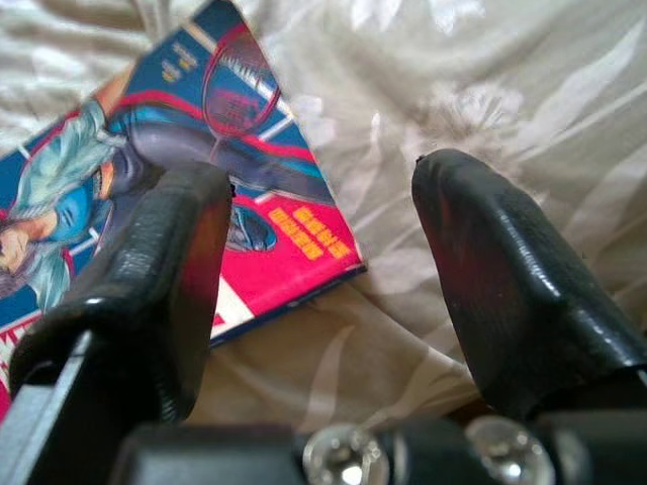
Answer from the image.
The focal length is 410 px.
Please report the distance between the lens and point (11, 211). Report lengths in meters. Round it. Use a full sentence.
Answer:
Point (11, 211) sits 0.21 meters from the camera.
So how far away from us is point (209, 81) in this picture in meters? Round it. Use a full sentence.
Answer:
The distance between the lens and point (209, 81) is 0.19 meters.
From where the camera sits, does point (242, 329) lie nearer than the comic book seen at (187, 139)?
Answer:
Yes
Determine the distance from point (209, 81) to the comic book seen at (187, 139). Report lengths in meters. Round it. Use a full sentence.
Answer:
As the crow flies, point (209, 81) to the comic book seen at (187, 139) is 0.03 meters.
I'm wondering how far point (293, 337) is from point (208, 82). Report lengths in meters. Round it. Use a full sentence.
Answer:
Point (208, 82) and point (293, 337) are 0.13 meters apart.
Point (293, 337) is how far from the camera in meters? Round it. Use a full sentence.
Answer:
The picture puts point (293, 337) at a depth of 0.17 meters.
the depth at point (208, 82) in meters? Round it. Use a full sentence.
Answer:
The camera's distance to point (208, 82) comes out to 0.19 meters.
